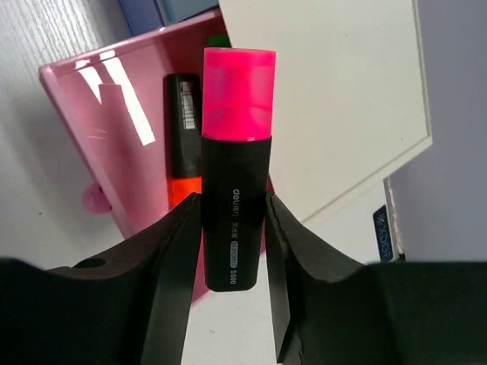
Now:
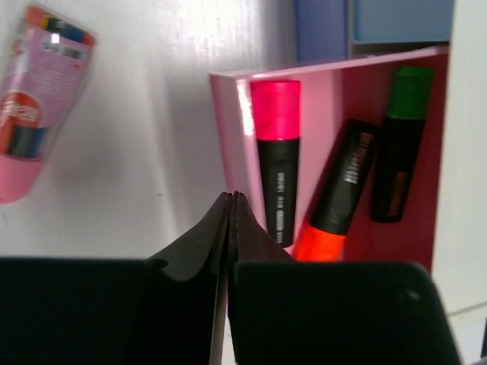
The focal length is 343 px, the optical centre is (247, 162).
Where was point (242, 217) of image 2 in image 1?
on the gripper
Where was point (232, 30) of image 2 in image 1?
[65, 38]
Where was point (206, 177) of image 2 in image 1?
[84, 183]
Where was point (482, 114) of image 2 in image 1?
hidden
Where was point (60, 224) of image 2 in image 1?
out of view
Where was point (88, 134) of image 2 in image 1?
out of view
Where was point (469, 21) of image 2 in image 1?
out of view
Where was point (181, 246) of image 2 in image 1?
on the gripper
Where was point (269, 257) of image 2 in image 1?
on the gripper
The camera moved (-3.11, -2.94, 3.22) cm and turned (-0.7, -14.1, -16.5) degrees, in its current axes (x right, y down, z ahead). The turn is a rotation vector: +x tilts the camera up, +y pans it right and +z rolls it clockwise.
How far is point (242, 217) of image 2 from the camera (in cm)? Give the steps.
In image 1: it moves with the camera, so can't triangulate
Depth by eye ≈ 11.2 cm
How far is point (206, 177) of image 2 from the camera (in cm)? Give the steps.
In image 1: (84, 183)
Lens distortion: small
Without the rotation = (84, 183) rotated by (0.7, 14.1, 16.5) degrees = (179, 145)
Shift in y = 145 − 177 = -32 px
Pixels from centre = 145 − 162 = -17 px
Depth = (focal length × move down − pixels from centre × move ahead) / shift = (343 × (-2.94) − (-17) × 3.22) / (-32) = (-1008.42 − (-54.74)) / (-32) = -953.68 / (-32) = 29.8 cm
